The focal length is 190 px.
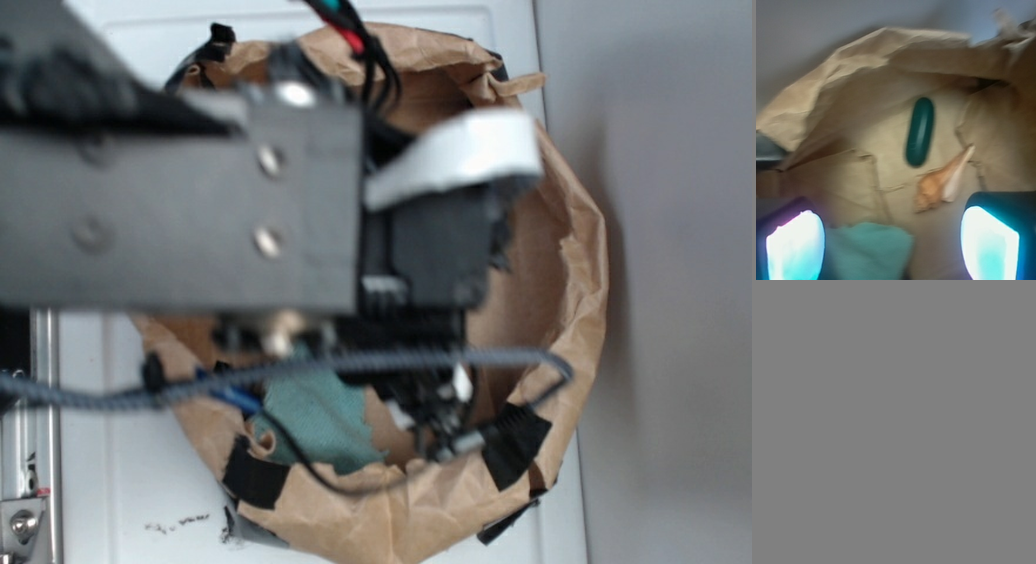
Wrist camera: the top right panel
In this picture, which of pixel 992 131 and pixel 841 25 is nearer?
pixel 841 25

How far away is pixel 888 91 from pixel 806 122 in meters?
0.106

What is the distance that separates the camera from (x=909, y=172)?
0.671ft

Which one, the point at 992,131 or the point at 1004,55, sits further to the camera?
the point at 992,131

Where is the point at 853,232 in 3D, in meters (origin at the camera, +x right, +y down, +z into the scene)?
(-0.040, 0.086, 0.174)

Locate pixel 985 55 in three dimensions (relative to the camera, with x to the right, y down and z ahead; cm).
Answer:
(6.3, -5.9, 13.5)

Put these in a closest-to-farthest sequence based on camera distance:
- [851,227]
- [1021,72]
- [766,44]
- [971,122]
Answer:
[766,44] < [1021,72] < [851,227] < [971,122]

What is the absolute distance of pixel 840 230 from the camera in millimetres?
180

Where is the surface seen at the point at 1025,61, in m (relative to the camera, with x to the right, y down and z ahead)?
(0.085, -0.052, 0.124)

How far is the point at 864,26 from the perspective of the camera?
0.424 feet

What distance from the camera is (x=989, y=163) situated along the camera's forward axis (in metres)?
0.205

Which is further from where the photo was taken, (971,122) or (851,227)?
(971,122)

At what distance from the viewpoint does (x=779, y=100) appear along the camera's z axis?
0.112m

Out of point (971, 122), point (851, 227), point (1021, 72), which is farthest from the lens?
point (971, 122)

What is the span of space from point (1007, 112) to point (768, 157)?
221mm

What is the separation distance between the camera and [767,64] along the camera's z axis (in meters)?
0.122

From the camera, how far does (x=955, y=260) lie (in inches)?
7.29

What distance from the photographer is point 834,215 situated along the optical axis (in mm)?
192

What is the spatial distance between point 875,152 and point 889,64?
0.095 metres

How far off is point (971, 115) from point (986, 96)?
0.027m

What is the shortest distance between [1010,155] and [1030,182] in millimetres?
34

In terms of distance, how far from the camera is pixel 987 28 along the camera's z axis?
0.608ft

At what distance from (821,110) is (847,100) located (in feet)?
0.213
